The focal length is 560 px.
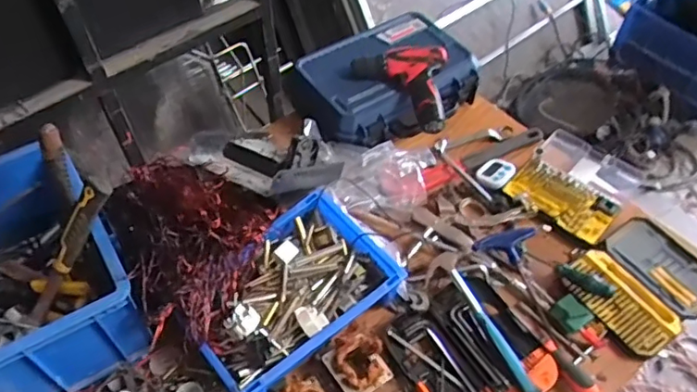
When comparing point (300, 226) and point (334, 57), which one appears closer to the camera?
point (300, 226)

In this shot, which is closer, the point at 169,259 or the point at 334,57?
the point at 169,259

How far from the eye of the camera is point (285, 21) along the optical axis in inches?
85.30

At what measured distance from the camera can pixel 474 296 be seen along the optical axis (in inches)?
35.57

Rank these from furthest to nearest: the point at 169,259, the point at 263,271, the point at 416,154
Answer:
the point at 416,154, the point at 263,271, the point at 169,259

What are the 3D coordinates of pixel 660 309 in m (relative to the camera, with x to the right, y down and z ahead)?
(0.524, 0.192, 0.941)

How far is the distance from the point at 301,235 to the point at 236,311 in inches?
6.45

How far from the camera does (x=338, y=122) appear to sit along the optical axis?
43.51 inches

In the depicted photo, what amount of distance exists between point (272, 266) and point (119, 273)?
226 mm

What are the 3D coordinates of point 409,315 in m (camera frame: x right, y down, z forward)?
(0.099, 0.194, 0.899)

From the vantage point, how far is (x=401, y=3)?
2.036 m

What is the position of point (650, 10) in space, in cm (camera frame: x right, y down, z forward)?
(123.8, -75.8, 234.4)

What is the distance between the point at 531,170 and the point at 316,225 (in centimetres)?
45.4

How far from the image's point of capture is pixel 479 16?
2.372 metres

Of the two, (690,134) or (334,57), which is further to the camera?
(690,134)

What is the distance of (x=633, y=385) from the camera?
5.448ft

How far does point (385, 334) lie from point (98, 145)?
898 mm

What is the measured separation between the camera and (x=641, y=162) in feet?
7.716

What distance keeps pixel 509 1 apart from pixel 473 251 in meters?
1.726

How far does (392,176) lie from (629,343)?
0.492 m

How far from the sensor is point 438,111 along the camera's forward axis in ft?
3.455

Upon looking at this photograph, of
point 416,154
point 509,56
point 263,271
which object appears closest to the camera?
point 263,271

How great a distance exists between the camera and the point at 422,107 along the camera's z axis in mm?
1069
